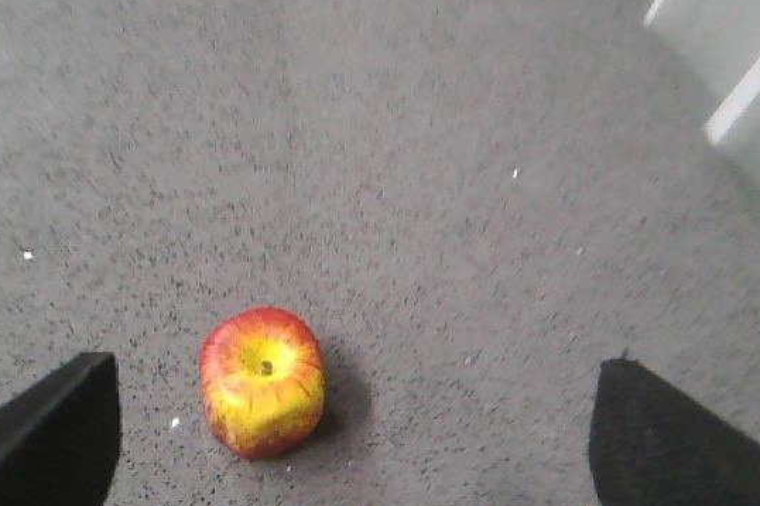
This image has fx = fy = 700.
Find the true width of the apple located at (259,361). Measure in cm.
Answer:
6.0
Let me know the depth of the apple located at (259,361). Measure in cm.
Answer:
35.0
